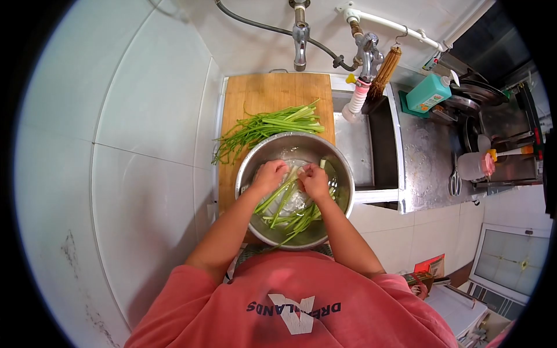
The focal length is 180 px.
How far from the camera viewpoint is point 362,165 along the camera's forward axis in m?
0.733

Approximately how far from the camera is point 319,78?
0.544 metres

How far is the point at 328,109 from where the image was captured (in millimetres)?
536

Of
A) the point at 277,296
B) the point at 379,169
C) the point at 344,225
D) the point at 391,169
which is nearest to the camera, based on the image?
the point at 277,296

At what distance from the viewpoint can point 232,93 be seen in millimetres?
543

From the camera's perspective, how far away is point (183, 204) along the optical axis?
0.368 m

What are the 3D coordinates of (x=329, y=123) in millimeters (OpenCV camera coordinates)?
(132, -158, 532)

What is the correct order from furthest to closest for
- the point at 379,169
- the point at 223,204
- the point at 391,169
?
the point at 379,169 → the point at 391,169 → the point at 223,204

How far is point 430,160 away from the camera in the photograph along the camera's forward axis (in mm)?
543

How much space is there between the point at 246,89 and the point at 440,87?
0.657 m

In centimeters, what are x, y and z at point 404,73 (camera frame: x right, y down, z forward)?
(45.7, -39.4, 49.8)

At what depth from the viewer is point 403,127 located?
0.559 meters

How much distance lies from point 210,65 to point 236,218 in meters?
0.474

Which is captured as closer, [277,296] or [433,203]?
[277,296]

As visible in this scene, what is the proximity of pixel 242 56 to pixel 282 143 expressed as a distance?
33.0cm

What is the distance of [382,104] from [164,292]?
0.860 metres

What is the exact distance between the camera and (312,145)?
50.2 centimetres

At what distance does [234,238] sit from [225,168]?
25.7cm

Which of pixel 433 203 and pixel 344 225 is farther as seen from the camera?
pixel 433 203

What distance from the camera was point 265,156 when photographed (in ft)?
1.622

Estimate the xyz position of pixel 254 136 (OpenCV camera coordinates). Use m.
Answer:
(-0.094, -0.108, 0.497)

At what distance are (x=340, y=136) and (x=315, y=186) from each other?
1.407ft
